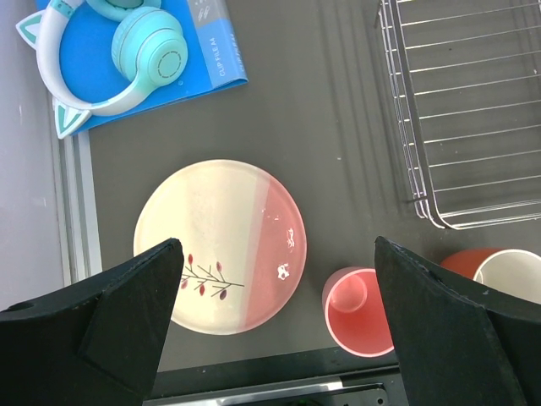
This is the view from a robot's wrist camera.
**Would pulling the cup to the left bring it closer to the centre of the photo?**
yes

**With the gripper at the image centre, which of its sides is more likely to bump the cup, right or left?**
right

